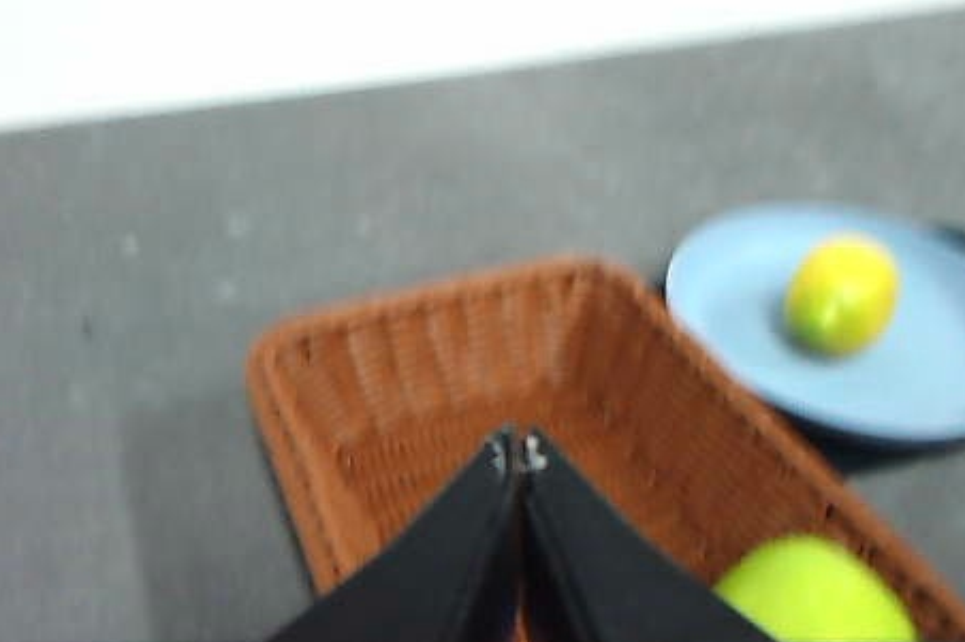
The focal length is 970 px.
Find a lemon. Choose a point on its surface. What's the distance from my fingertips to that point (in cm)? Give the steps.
Where the fingertips would meet: at (525, 498), depth ≈ 12.3 cm
Lemon: at (846, 284), depth ≈ 50.6 cm
Ahead = object depth - fingertip depth = 50.6 - 12.3 = 38.3 cm
Right of the fingertips ≈ 17.0 cm
Down from the fingertips ≈ -2.0 cm
Straight-line distance = √(ahead² + right² + down²) = √(38.3² + 17.0² + (-2.0)²) = 42.0 cm
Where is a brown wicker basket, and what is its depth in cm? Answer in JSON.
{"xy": [376, 393], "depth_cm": 46.1}
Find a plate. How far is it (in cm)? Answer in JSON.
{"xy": [963, 359], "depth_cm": 52.9}
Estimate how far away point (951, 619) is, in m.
0.323
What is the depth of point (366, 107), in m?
0.773
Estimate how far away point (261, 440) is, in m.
0.463
